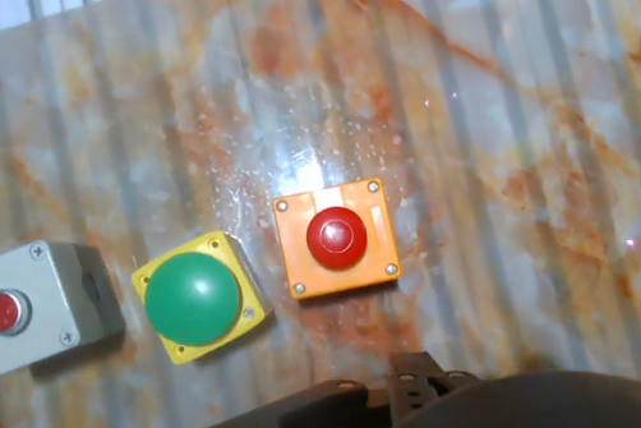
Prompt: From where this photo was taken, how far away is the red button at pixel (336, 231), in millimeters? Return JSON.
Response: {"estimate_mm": 377}

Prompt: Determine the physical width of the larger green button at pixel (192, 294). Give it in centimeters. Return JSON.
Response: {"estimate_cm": 6}

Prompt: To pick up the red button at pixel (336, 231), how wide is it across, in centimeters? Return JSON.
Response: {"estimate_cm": 4}

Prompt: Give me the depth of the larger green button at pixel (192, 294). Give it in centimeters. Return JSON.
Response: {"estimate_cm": 37}

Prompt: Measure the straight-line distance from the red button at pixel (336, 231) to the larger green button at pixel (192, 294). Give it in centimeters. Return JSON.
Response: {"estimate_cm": 10}

